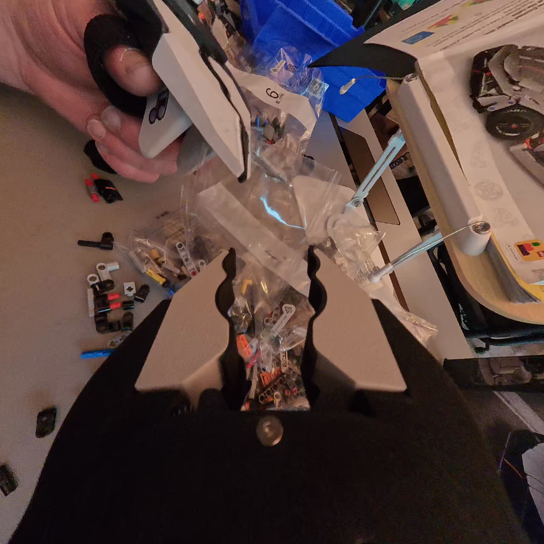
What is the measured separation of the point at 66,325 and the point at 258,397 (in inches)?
6.62

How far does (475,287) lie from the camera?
0.619 ft

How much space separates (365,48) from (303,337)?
43.4 centimetres

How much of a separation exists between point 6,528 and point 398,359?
23.2 cm

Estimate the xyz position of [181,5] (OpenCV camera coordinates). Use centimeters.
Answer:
(-5.3, -15.6, 13.4)

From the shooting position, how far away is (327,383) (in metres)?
0.071

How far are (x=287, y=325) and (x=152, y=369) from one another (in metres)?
0.189

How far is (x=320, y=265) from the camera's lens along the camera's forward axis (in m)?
0.114

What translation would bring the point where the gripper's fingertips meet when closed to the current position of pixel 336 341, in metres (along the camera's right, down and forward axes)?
(0.020, 0.038, -0.078)

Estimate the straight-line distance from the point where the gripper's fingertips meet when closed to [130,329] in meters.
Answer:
0.139

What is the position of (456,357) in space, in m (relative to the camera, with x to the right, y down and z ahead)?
(0.339, 0.156, 0.419)

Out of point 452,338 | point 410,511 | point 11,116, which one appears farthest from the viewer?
point 452,338

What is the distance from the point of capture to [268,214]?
1.039 feet

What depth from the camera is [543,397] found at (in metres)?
0.263

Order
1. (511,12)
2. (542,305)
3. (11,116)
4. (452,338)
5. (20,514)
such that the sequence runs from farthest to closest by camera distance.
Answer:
(452,338) > (511,12) > (11,116) > (542,305) > (20,514)

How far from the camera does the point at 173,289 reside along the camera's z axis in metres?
0.210

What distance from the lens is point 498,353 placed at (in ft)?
4.925

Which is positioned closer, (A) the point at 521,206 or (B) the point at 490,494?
(B) the point at 490,494

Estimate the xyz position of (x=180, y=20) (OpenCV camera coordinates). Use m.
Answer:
(-0.053, -0.145, 0.131)

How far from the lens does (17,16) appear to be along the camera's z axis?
13.9cm

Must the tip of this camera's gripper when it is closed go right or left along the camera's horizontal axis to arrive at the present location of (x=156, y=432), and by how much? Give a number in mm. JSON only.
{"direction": "left", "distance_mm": 25}

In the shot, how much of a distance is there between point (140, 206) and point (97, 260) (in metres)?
0.070

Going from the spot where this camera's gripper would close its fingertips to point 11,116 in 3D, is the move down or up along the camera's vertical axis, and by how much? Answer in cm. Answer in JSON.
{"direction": "up", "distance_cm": 12.6}

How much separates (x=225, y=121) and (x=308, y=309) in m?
0.194

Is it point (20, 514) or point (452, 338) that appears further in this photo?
point (452, 338)

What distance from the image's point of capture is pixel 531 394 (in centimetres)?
27.2
